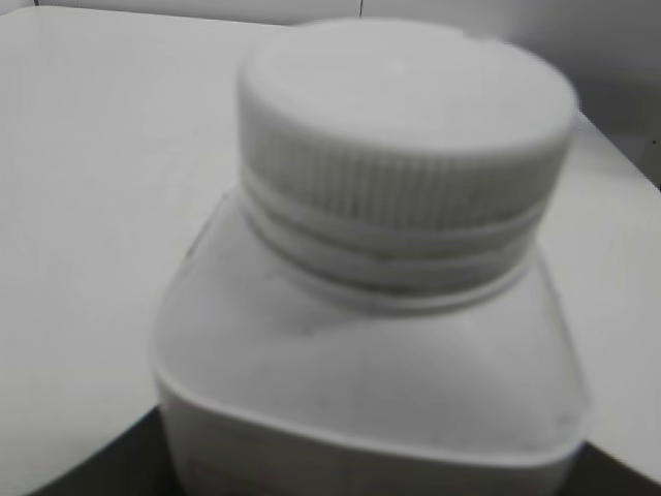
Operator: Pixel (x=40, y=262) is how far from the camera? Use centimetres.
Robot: 22.7 cm
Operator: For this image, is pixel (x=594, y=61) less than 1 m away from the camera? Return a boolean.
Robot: true
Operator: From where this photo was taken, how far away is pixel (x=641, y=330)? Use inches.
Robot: 8.6 in
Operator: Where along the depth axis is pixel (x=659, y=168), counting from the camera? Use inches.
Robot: 25.6 in
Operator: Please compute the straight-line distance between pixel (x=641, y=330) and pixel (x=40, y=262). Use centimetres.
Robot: 26.2 cm
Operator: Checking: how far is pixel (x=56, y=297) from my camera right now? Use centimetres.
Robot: 21.1 cm
